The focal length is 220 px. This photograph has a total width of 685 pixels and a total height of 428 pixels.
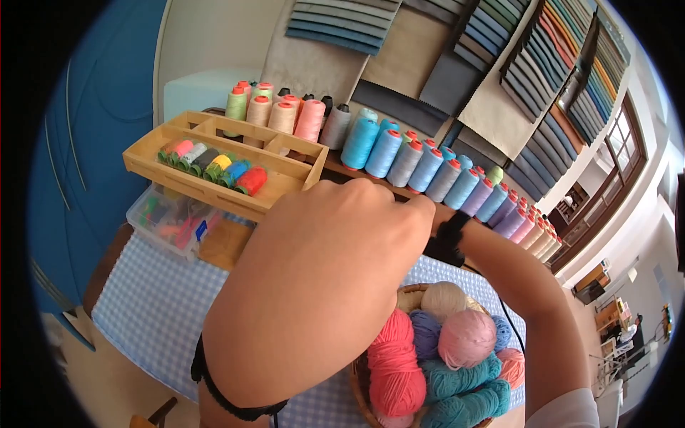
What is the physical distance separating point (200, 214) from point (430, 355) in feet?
1.311

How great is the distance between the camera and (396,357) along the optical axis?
20.9 cm

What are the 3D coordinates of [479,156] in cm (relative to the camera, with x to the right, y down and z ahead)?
(33.7, -18.8, 52.6)

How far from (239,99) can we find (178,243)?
0.300m

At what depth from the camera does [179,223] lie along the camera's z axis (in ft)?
0.921

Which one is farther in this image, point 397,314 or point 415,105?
point 415,105

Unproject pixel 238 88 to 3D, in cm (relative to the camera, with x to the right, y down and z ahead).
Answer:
(-24.2, -27.2, 33.3)

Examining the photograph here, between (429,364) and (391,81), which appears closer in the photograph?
(429,364)

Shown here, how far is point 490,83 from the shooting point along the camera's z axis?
345 mm

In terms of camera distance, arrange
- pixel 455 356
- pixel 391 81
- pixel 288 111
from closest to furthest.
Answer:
pixel 455 356
pixel 288 111
pixel 391 81

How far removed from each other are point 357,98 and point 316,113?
0.145 metres

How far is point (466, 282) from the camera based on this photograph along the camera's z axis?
49.5cm

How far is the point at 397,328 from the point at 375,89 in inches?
18.84

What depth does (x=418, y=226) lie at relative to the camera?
3.72 inches

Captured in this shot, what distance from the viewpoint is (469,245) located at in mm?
269

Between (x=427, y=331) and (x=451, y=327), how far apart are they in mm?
42

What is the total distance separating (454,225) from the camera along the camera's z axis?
0.302 meters

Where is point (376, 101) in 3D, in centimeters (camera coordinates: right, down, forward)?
(4.5, -29.6, 47.0)

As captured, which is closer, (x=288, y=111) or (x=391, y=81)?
(x=288, y=111)

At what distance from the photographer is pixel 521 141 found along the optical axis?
1.448 ft

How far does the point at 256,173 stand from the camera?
243 mm

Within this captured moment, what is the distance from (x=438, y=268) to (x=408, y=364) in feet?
1.050

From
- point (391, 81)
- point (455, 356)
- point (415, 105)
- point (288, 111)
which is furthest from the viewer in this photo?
point (415, 105)
